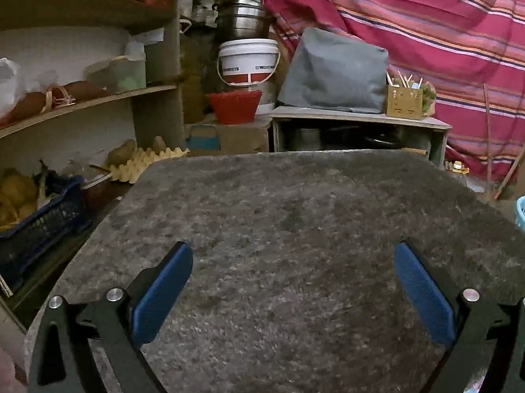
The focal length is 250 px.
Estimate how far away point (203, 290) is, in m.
0.23
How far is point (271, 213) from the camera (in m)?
0.38
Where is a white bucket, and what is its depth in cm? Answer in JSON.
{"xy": [248, 60], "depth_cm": 104.2}
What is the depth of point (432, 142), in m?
0.96
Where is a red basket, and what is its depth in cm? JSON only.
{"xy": [235, 107], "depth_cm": 92.5}
